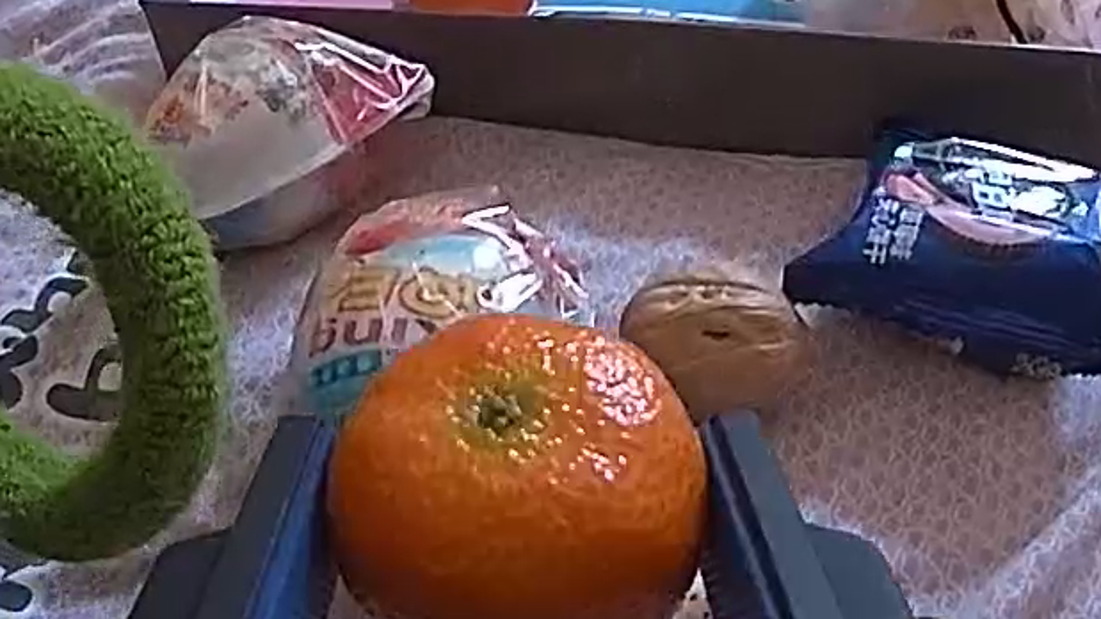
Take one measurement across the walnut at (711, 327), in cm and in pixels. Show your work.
Actual span ≈ 3.1 cm
Opposite edges: (667, 276), (778, 403)
Apparent span = √((778 - 667)² + (403 - 276)²) = 169 px
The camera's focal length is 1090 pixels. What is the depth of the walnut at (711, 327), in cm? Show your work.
Distance = focal length · actual span / apparent span = 1090 · 3.1 / 169 = 20.0 cm
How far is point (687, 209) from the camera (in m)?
0.253
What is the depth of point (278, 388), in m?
0.220
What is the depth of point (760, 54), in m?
0.258
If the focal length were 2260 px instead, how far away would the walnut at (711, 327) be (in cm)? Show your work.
Distance = focal length · actual span / apparent span = 2260 · 3.1 / 169 = 41.5 cm
